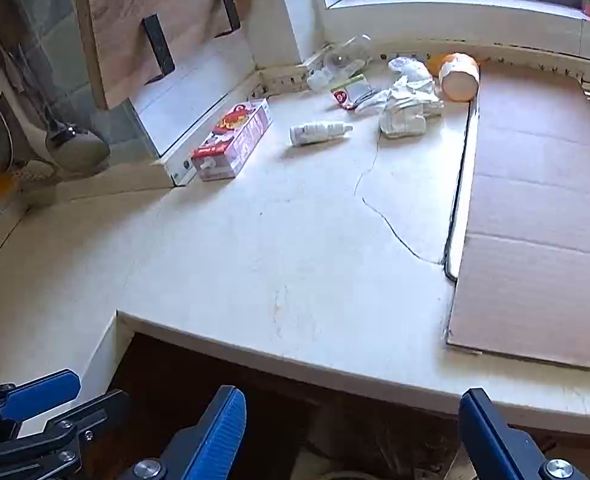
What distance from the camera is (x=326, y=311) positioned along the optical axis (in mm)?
295

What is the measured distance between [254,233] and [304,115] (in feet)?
0.767

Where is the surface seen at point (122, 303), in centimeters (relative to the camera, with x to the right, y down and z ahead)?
(-19.2, 6.2, 38.0)

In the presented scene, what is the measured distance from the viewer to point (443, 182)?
1.177 feet

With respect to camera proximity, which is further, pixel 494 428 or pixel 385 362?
pixel 385 362

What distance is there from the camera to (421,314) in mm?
269

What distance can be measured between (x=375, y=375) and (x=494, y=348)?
0.288 ft

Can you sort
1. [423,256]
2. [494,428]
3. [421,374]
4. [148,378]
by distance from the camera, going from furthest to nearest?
1. [148,378]
2. [423,256]
3. [421,374]
4. [494,428]

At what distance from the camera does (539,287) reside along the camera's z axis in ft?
0.799

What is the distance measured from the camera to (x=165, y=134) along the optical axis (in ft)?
1.551

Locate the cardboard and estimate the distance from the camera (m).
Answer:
(546, 215), 0.288 m

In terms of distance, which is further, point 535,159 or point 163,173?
point 163,173

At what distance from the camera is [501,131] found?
38.6cm

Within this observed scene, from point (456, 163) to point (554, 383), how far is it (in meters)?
0.253

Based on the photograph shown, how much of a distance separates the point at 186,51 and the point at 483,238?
42.2cm

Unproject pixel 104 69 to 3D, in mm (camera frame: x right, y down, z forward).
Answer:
(-198, -181, 320)

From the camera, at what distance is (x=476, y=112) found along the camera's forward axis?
1.397 feet

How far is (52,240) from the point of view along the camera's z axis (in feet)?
1.807
